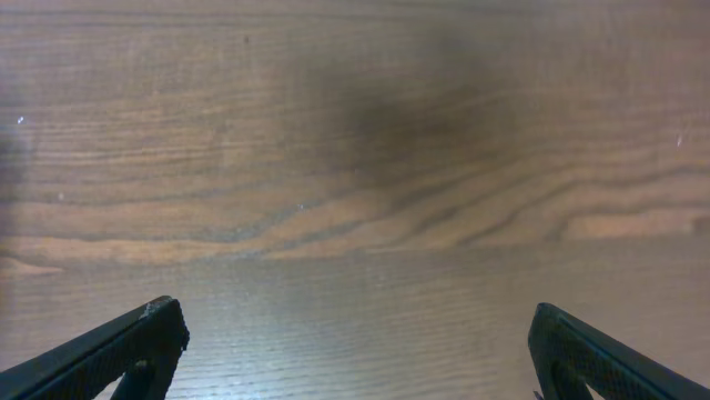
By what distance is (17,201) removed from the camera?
0.262 metres

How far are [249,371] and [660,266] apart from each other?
30.9 centimetres

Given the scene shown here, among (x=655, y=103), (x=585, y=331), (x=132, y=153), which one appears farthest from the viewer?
(x=655, y=103)

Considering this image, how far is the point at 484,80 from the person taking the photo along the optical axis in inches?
11.55

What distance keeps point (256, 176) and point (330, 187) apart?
5.6cm

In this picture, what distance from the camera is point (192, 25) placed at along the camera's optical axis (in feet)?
0.971

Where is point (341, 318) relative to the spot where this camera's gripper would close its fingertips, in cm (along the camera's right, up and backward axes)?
(-0.7, -4.9, -15.7)

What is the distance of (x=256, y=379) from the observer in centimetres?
24.2

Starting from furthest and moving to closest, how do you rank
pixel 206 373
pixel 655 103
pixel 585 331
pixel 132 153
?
pixel 655 103 → pixel 132 153 → pixel 206 373 → pixel 585 331

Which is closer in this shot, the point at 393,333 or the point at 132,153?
the point at 393,333

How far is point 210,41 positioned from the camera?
0.293 m

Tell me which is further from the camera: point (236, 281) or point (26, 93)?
point (26, 93)

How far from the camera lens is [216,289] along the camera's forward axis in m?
0.254

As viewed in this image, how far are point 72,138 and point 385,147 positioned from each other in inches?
9.46

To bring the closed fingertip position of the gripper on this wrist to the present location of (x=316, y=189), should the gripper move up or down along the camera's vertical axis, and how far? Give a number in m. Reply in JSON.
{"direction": "up", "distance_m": 0.041}

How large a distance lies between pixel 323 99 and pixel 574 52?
21.6cm

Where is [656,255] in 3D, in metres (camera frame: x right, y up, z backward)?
(0.229, -0.043, -0.268)

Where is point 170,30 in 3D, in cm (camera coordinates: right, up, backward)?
(-15.0, 13.8, -29.4)

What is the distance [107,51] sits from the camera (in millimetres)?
289

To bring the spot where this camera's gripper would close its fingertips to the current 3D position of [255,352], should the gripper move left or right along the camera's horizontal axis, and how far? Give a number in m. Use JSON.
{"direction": "left", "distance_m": 0.066}

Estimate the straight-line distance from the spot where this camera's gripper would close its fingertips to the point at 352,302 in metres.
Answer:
0.164

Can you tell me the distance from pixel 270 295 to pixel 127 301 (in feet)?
0.328

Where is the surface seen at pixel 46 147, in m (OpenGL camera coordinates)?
(-0.233, 0.039, -0.271)

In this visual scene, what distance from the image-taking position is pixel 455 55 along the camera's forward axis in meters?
0.298

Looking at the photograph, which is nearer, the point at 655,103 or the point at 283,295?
the point at 283,295

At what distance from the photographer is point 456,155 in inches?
11.00

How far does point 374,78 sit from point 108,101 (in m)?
0.211
